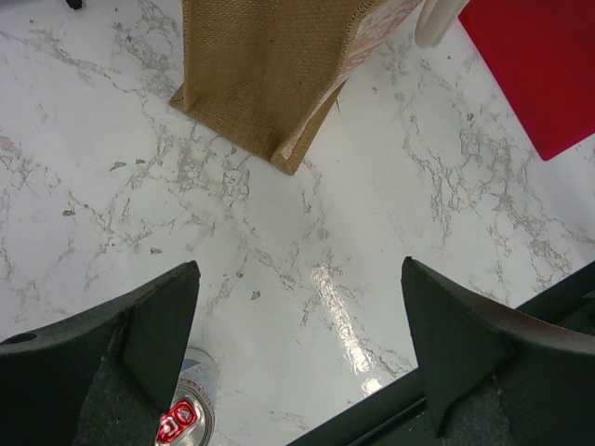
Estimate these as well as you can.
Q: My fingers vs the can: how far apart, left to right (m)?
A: I'd say 0.063 m left.
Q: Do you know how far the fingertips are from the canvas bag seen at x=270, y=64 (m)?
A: Something like 0.205 m.
